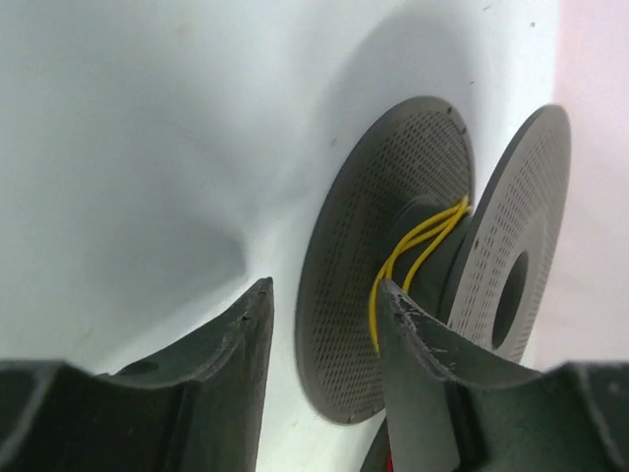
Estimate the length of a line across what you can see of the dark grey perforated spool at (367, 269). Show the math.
True size ≈ 17.3 cm
Endpoints: (312, 402), (439, 99)
Apparent size = √((439 - 312)² + (402 - 99)²) = 329 px
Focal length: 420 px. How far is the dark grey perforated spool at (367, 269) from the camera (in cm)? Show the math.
Distance from the camera = focal length × true size / apparent size = 420 × 17.3 / 329 = 22.1 cm
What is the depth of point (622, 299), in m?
0.667
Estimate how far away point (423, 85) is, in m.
0.222
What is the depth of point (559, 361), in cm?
91.1
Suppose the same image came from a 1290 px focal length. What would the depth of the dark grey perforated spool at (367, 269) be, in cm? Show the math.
Distance from the camera = focal length × true size / apparent size = 1290 × 17.3 / 329 = 67.8 cm
